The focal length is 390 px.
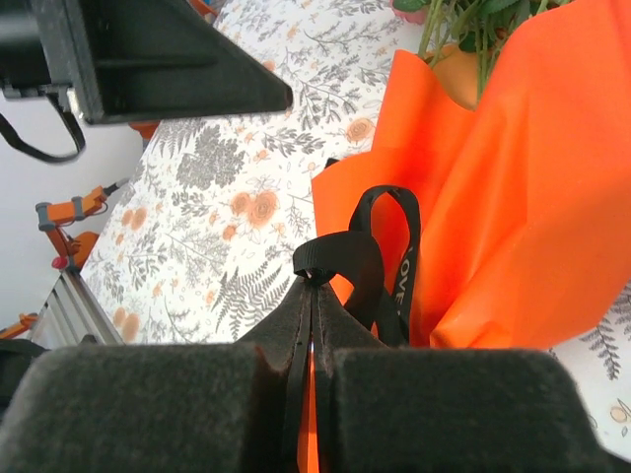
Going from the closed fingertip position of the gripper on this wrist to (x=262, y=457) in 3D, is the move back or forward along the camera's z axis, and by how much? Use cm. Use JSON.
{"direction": "back", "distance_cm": 10.3}

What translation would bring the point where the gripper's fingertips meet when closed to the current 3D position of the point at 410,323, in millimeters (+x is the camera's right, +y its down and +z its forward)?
(59, 35, 88)

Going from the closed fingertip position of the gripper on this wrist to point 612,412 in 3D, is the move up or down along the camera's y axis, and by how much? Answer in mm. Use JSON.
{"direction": "down", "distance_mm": 83}

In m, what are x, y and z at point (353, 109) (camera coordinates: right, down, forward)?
(0.039, -0.136, 0.422)

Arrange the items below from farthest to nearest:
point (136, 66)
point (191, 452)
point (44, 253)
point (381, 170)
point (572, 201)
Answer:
point (44, 253)
point (381, 170)
point (572, 201)
point (136, 66)
point (191, 452)

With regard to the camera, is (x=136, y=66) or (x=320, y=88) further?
(x=320, y=88)

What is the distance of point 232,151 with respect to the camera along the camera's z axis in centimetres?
53.3

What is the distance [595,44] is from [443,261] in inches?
5.66

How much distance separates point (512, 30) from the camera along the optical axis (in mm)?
306

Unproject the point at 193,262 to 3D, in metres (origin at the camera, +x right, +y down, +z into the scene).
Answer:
(-0.160, 0.036, 0.502)

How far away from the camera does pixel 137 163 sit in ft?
2.511

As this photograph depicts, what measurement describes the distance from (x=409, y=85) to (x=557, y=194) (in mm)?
170

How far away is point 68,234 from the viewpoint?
0.727m

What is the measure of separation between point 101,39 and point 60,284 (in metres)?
0.719

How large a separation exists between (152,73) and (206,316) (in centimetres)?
33.6

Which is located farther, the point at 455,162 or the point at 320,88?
the point at 320,88

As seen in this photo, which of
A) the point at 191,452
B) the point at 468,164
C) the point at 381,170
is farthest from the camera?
the point at 381,170

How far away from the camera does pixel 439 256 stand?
23.6cm

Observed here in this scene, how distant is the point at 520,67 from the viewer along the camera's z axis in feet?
0.729

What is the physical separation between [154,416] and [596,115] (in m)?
0.244

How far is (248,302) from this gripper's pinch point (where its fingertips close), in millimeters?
285

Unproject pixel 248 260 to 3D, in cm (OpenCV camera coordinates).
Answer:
(-7.8, 2.9, 44.1)

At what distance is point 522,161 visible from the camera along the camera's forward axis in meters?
0.209

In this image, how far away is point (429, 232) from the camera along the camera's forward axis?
23.7 cm

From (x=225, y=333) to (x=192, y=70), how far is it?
31.7 centimetres

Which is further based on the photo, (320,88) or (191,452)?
(320,88)

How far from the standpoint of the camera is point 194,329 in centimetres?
45.7
